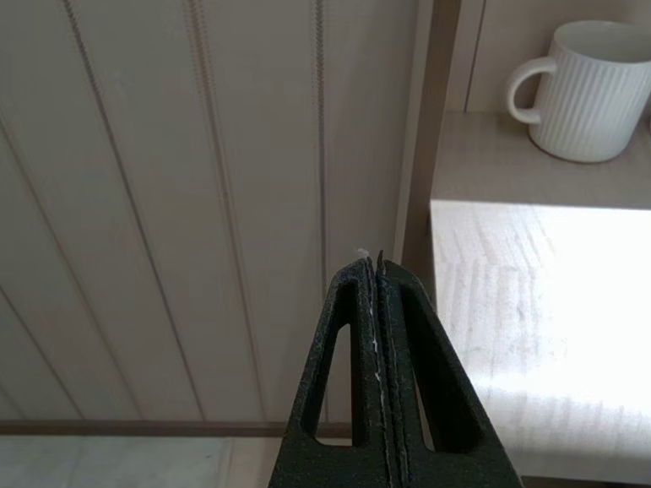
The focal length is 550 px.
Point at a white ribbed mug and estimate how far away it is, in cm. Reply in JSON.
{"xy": [577, 118], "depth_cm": 47.0}
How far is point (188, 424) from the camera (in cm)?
108.8
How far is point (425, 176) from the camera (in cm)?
43.4
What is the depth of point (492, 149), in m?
0.517
